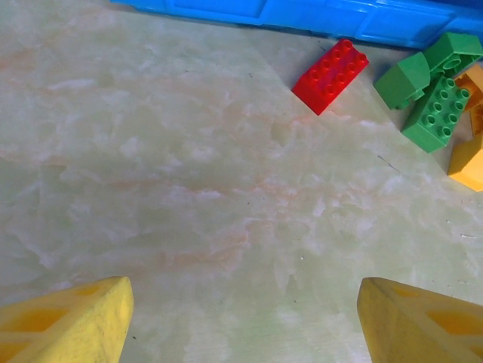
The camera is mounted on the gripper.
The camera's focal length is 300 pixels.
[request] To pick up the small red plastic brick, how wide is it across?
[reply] ~0.030 m
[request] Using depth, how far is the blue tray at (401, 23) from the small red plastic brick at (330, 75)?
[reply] ~0.074 m
